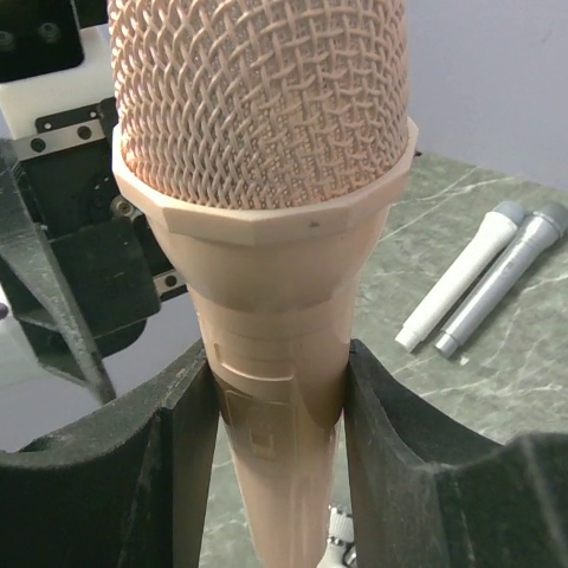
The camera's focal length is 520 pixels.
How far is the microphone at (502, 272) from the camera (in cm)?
63.0
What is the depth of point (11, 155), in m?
0.212
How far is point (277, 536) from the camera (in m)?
0.158
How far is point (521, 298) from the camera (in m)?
0.608
